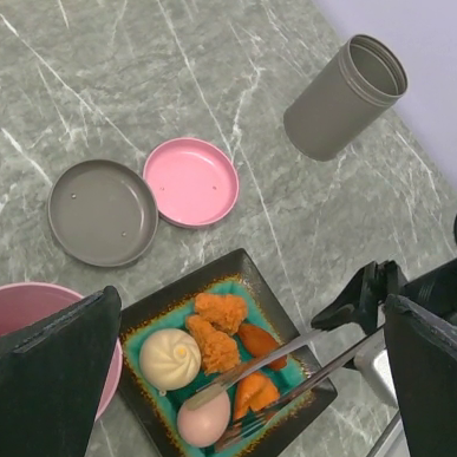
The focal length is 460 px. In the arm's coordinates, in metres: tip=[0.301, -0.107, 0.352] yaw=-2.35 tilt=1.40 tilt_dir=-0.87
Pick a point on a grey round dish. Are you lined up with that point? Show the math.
Grey round dish: at (100, 203)
Going straight down, the gripper lands at: (82, 424)
Gap right in the image ~ -0.028 m (measured in the arm's xy plane; from this camera angle, the point appears right of the landing spot)
Gap up in the image ~ 0.216 m
Image right, in the arm's axes = (cos(yaw), sin(yaw)) = (cos(-2.35), sin(-2.35)) = (-0.703, -0.711)
Image up, in the arm's axes = (-sin(yaw), cos(yaw)) = (0.711, -0.703)
Move = gap right * image right + gap up * image up = -0.028 * (-0.703, -0.711) + 0.216 * (0.711, -0.703) = (0.173, -0.132) m
Target = tip + move = (0.301, -0.107) + (0.173, -0.132) = (0.474, -0.239) m
Distance to move = sqrt(0.173**2 + (-0.132)**2) = 0.218 m
Lined up (within 0.02 m)? 0.218 >= 0.02, so no
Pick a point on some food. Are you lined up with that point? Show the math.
Food: at (259, 340)
Going straight down, the gripper lands at: (82, 424)
Gap right in the image ~ 0.164 m
Gap up in the image ~ 0.099 m
Image right, in the arm's axes = (cos(yaw), sin(yaw)) = (cos(-2.35), sin(-2.35)) = (-0.703, -0.711)
Image up, in the arm's axes = (-sin(yaw), cos(yaw)) = (0.711, -0.703)
Move = gap right * image right + gap up * image up = 0.164 * (-0.703, -0.711) + 0.099 * (0.711, -0.703) = (-0.045, -0.186) m
Target = tip + move = (0.301, -0.107) + (-0.045, -0.186) = (0.256, -0.293) m
Distance to move = sqrt((-0.045)**2 + (-0.186)**2) = 0.191 m
Lined up (within 0.02 m)? 0.191 >= 0.02, so no
